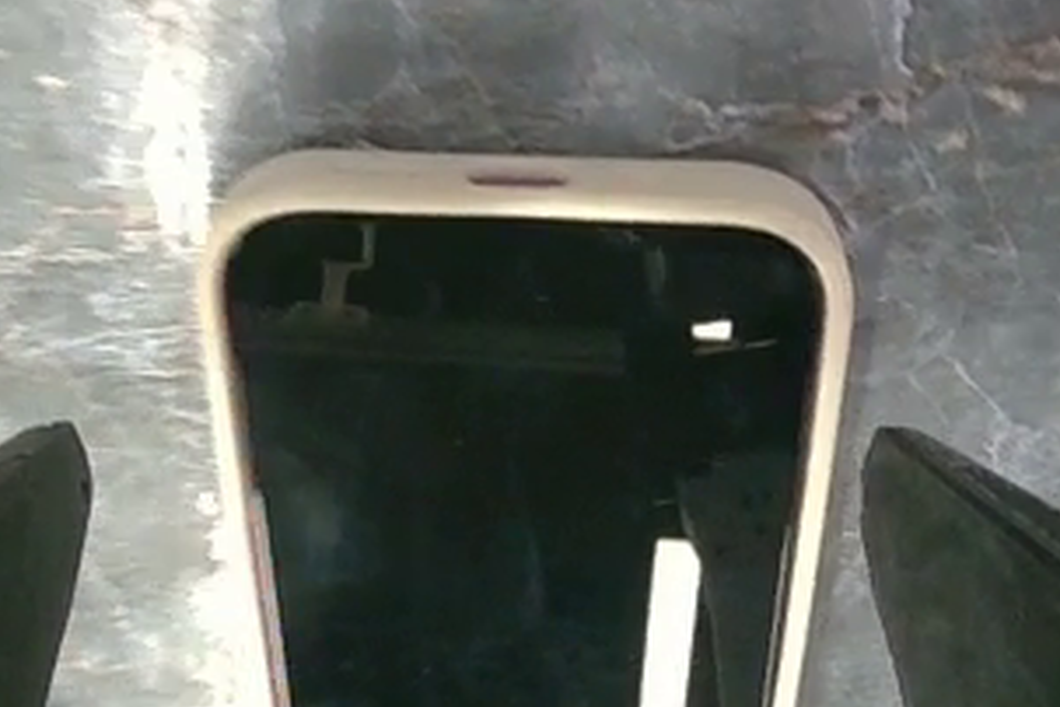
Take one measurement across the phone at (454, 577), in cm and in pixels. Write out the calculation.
Actual size ≈ 7.3 cm
Opposite edges: (258, 571), (811, 588)
Size in pixels = √((811 - 258)² + (588 - 571)²) = 553 px
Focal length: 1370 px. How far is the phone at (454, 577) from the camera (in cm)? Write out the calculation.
Depth = focal length · actual size / size in pixels = 1370 · 7.3 / 553 = 18.1 cm
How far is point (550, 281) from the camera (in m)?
0.159
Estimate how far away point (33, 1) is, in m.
0.157
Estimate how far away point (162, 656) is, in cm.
21.1
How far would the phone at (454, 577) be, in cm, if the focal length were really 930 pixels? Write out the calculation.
Depth = focal length · actual size / size in pixels = 930 · 7.3 / 553 = 12.3 cm
